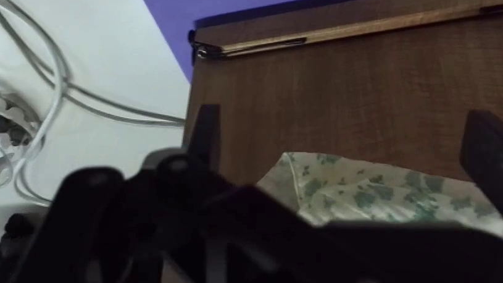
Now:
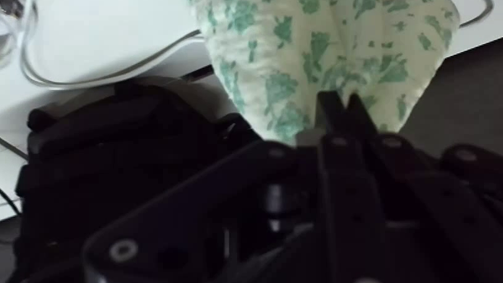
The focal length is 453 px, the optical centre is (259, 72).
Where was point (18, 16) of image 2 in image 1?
[26, 145]
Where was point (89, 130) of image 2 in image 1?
hidden
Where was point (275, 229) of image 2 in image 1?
on the gripper
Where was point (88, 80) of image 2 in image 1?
hidden
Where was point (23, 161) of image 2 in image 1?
out of view
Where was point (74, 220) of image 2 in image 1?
out of view
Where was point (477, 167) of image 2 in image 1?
on the gripper
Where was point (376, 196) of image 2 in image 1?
on the gripper
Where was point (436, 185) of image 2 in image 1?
on the gripper
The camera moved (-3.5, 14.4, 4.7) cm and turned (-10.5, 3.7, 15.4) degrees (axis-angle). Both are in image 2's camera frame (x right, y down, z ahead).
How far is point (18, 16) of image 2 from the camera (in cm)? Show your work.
Same point in image 1: (26, 145)
Lens distortion: small
With the camera's turn undone = (26, 145) rotated by (10.5, -3.7, -15.4) degrees = (12, 127)
Shift in y = 127 - 16 = 111 px
Pixels from centre = 127 - 72 = 55 px
Depth = (focal length × move down - pixels from centre × move ahead) / shift = (453 × 14.4 - 55 × 4.7) / 111 = (6523.2 - 258.5) / 111 = 6264.7 / 111 = 56.4 cm
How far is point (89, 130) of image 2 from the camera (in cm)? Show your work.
Same point in image 1: hidden, so can't triangulate
Depth by eye ≈ 67.8 cm
